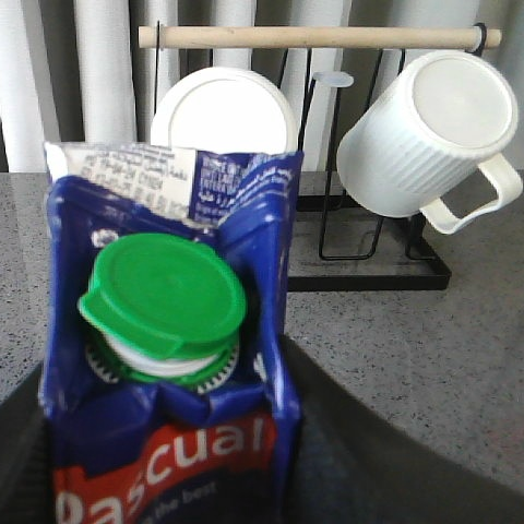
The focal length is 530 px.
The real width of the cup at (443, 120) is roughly 98 millimeters.
